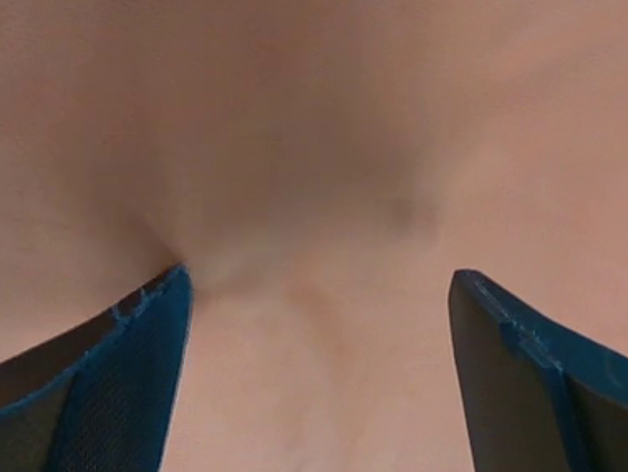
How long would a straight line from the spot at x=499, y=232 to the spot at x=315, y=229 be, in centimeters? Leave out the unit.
5.4
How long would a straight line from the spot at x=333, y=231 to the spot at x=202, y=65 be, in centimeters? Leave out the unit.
5.4
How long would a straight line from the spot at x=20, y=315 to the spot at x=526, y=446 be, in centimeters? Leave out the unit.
11.1
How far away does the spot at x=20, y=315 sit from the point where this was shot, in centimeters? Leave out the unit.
14.9
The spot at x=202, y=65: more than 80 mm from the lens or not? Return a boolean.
True
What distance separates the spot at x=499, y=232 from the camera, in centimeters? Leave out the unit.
17.8
